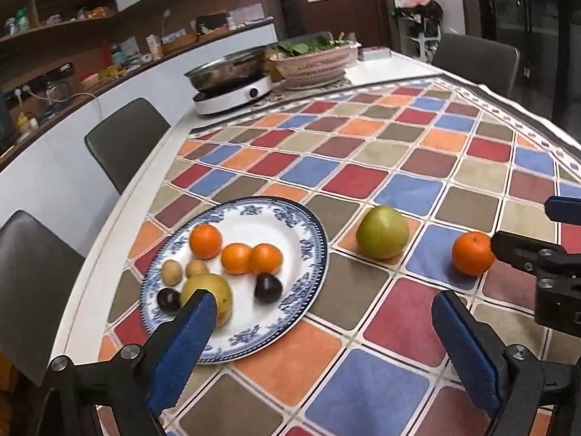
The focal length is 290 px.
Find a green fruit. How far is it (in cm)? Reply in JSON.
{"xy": [383, 235], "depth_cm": 24.1}
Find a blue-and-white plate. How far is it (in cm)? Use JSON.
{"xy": [256, 220], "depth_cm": 33.8}
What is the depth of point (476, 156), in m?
0.369
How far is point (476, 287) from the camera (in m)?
0.220
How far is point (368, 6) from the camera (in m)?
1.925
